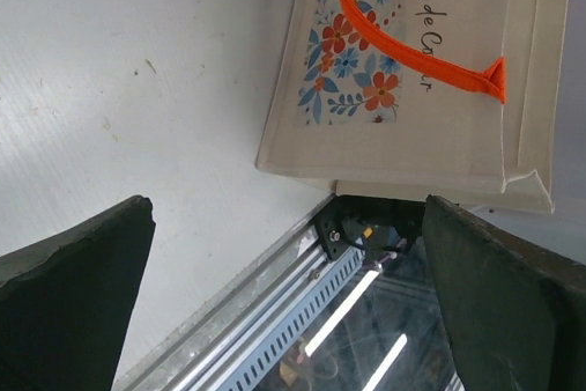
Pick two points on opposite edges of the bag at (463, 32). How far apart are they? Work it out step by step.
Physical size ≈ 28.6 cm
Edges: (293, 16), (561, 42)
Apparent size = sqrt((561 - 293)^2 + (42 - 16)^2) = 269 px
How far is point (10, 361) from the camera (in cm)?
7.7
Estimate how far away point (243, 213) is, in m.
0.485
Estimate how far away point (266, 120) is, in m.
0.507
